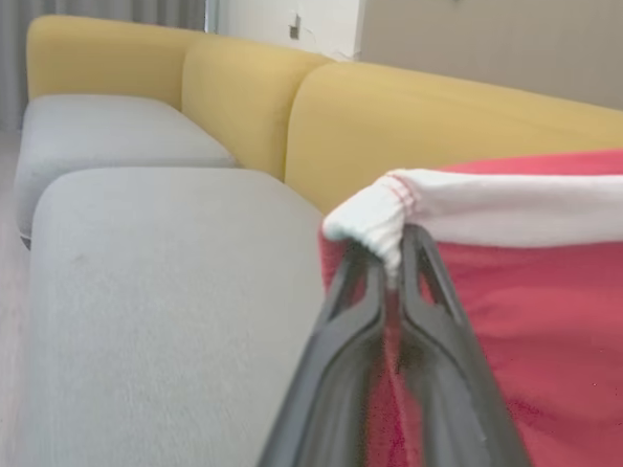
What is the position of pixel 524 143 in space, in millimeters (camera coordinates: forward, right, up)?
(710, 311, 131)

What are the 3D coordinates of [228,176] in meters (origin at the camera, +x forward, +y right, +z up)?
(1.292, -0.198, 0.141)

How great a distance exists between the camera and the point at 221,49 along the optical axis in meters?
1.994

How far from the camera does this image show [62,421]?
542 mm

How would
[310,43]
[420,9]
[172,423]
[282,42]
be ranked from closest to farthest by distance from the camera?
[172,423] → [420,9] → [310,43] → [282,42]

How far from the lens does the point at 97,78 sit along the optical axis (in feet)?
7.722

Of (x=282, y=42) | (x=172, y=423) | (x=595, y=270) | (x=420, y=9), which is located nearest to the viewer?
(x=595, y=270)

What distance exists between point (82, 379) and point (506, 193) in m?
0.575

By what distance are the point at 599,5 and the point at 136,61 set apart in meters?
2.010

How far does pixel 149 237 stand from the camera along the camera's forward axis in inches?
35.08

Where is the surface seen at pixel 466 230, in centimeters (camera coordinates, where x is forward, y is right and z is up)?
(11.2, 3.5, 0.1)

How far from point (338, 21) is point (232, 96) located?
0.451 metres

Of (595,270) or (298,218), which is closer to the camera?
(595,270)

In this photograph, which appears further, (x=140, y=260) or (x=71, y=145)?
(x=71, y=145)

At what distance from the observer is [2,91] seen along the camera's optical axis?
2.940 metres

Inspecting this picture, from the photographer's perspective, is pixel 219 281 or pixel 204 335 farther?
pixel 219 281

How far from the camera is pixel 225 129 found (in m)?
1.842

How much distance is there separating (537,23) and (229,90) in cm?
110.7

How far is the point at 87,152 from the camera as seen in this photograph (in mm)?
1436

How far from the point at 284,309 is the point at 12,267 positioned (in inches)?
44.69

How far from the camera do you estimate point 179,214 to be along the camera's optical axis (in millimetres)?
1001

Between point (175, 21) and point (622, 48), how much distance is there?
2855mm

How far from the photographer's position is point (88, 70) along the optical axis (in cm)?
233.4
